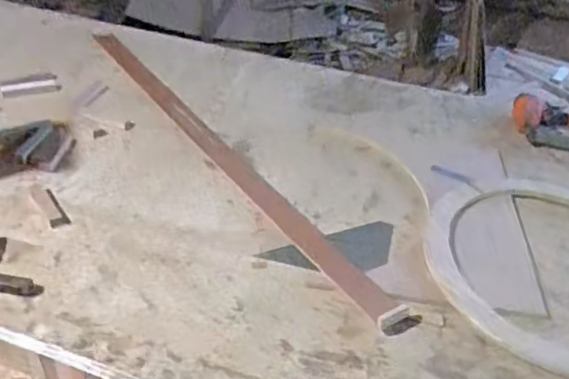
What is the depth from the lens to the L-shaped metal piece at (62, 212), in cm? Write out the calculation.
Opposite edges: (47, 188), (57, 227)
Actual size across the line of sight: about 7.1 cm
Size in the image = sqrt((57 - 47)^2 + (227 - 188)^2) = 40 px
Focal length: about 590 px
Distance = focal length * actual size / size in the image = 590 * 7.1 / 40 = 104.7 cm
